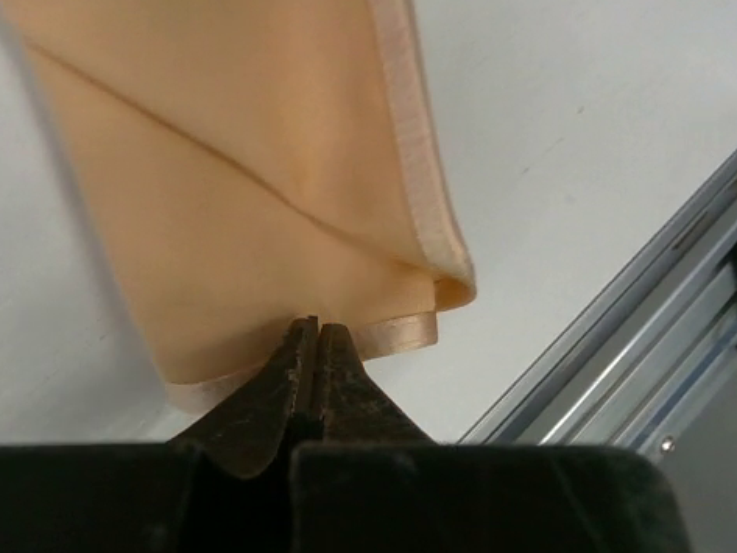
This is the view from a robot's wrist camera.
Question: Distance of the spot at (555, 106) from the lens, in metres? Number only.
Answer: 0.207

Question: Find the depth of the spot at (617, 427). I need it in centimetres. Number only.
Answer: 30.1

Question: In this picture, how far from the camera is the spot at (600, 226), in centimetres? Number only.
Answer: 24.2

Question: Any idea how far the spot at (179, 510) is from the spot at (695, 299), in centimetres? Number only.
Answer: 32.2

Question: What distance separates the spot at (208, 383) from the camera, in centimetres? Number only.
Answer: 15.4

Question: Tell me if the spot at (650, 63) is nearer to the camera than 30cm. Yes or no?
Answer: yes

